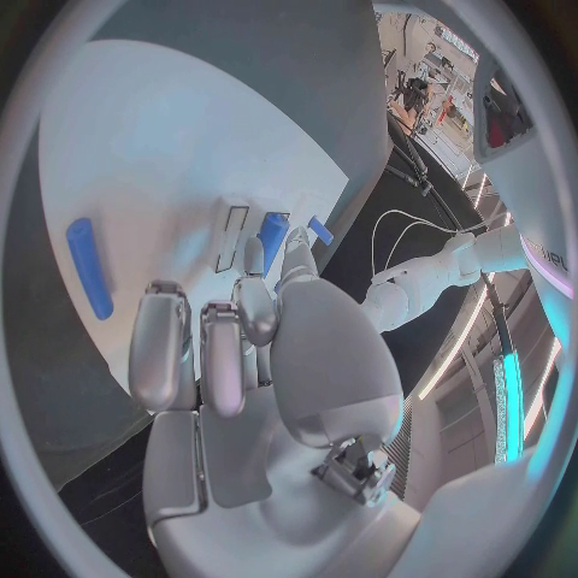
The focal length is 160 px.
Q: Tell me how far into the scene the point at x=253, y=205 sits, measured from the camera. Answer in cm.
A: roughly 12.0 cm
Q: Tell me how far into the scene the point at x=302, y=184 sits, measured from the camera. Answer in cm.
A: roughly 17.2 cm
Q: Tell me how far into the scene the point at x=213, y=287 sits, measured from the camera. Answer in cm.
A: roughly 16.3 cm
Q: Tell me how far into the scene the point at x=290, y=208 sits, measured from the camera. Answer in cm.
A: roughly 18.5 cm
